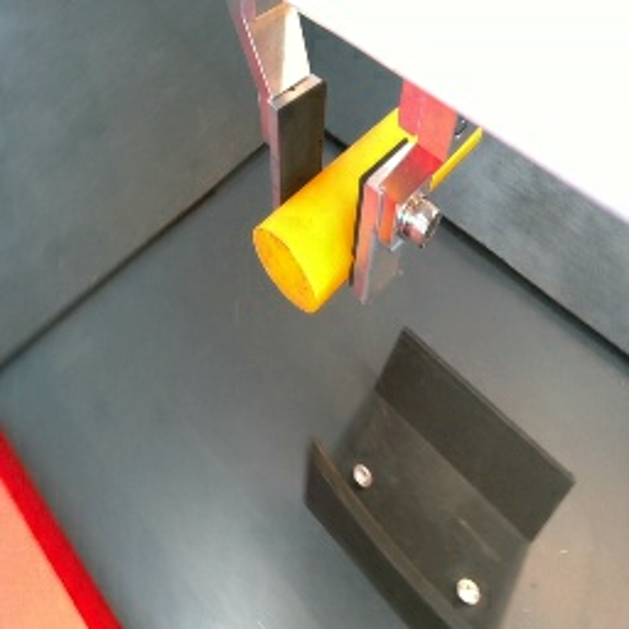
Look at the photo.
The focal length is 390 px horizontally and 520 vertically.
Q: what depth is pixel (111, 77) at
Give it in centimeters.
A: The camera is 30.3 centimeters from pixel (111, 77).
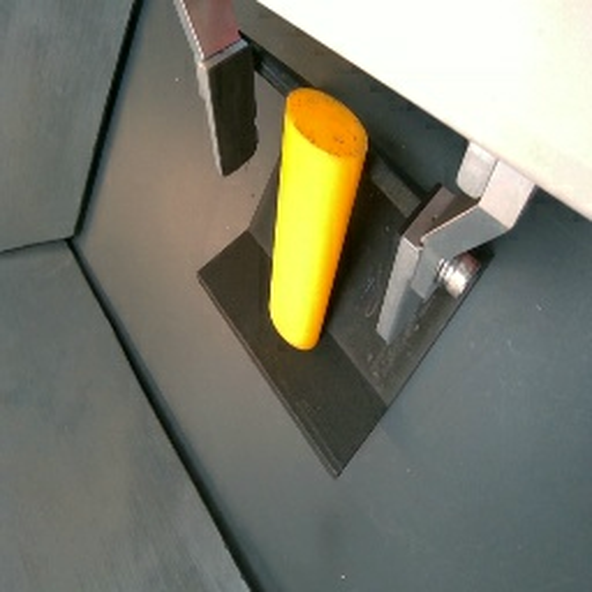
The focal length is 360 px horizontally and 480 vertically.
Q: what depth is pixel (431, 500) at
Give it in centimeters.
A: The camera is 19.0 centimeters from pixel (431, 500).
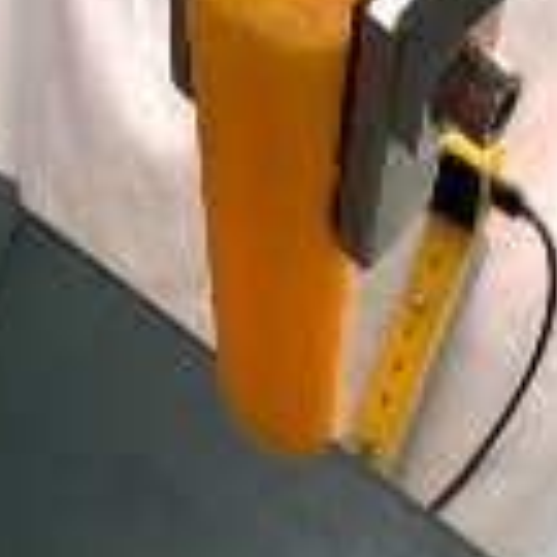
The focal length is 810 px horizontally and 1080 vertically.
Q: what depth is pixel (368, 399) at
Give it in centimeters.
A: The camera is 56.1 centimeters from pixel (368, 399).
